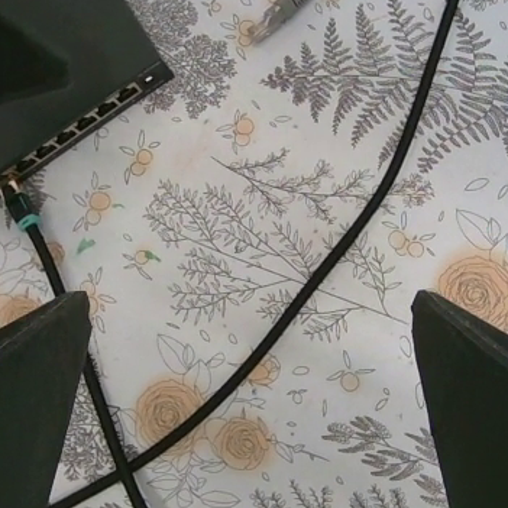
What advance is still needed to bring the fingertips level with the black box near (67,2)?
Approximately 231 mm.
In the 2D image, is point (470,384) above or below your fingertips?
Below.
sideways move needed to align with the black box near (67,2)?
Left: 108 mm.
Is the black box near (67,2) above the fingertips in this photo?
Yes.
